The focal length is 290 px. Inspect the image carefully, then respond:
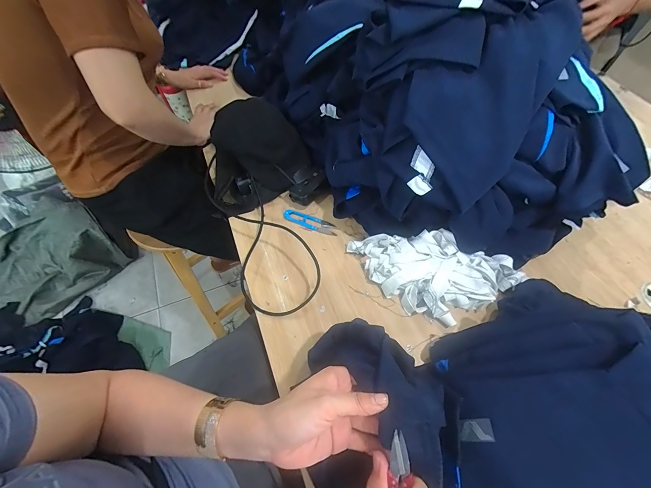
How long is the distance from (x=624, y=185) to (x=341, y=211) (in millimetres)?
463

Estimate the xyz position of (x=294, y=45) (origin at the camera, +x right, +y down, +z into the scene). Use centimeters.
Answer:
(-5.9, -38.4, 56.5)

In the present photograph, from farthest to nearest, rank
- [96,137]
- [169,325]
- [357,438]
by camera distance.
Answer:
[169,325] > [96,137] > [357,438]

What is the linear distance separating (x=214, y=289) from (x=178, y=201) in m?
0.762

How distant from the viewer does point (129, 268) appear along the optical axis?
134.3 centimetres

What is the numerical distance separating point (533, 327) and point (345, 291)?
11.13 inches

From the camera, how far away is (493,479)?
339 mm

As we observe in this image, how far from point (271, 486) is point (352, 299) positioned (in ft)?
0.954

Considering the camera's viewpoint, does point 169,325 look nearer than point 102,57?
No

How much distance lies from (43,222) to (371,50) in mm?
1529

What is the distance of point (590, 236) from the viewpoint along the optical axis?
0.592m

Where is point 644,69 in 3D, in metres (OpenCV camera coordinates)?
(1.492, -0.815, 1.363)

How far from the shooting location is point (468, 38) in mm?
423

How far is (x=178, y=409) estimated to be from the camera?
0.283 m

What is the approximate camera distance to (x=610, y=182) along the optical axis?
0.465 meters

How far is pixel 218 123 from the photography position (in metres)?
0.649

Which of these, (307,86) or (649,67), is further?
(649,67)

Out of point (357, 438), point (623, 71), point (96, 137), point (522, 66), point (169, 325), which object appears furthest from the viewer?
point (623, 71)

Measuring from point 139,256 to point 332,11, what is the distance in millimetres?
1287

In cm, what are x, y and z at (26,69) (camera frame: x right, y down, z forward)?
(-59.8, -34.9, 58.2)

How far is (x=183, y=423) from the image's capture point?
10.84 inches

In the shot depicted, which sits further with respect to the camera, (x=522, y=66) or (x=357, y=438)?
(x=522, y=66)

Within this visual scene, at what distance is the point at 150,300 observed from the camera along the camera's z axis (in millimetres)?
1306
